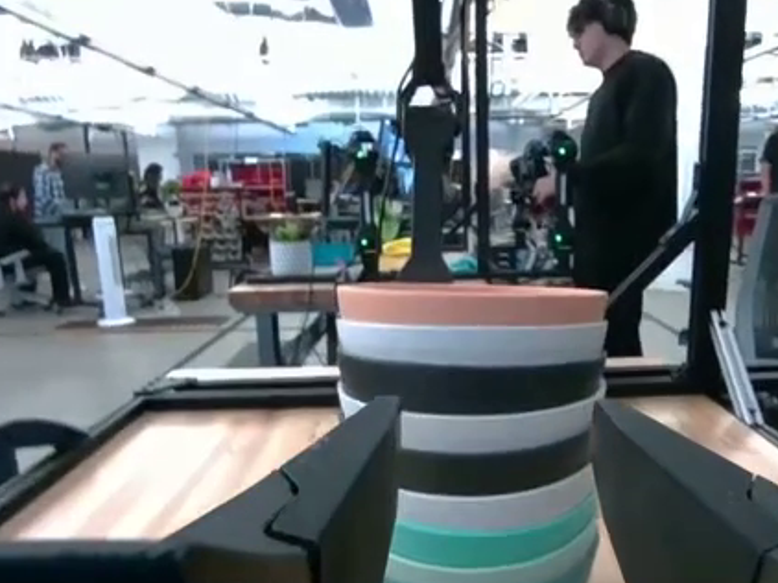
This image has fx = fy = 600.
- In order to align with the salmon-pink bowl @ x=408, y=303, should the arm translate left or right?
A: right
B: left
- B: left
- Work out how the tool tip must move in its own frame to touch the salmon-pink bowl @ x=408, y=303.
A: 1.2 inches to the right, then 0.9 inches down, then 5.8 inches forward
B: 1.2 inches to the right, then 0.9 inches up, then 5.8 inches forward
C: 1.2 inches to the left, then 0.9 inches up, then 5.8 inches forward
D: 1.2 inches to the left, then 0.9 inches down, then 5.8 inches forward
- D: 1.2 inches to the left, then 0.9 inches down, then 5.8 inches forward
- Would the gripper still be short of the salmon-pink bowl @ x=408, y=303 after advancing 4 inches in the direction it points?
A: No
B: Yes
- B: Yes
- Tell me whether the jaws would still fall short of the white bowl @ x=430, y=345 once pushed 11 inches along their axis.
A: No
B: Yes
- A: No
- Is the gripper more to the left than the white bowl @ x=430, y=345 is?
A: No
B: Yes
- A: No
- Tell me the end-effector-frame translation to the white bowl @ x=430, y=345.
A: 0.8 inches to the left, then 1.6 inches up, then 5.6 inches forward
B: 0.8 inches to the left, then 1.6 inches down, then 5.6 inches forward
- B: 0.8 inches to the left, then 1.6 inches down, then 5.6 inches forward
